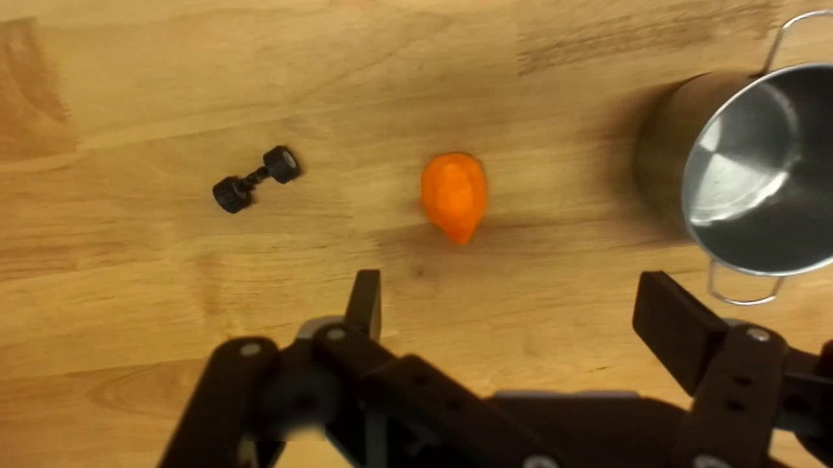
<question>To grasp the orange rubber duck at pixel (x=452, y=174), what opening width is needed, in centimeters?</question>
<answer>~3.6 cm</answer>
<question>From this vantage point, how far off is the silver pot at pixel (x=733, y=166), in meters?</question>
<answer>~0.272 m</answer>
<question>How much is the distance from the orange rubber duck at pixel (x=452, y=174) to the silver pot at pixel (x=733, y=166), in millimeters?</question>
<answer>~161 mm</answer>
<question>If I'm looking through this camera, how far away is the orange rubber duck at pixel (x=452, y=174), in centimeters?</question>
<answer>~26.0 cm</answer>
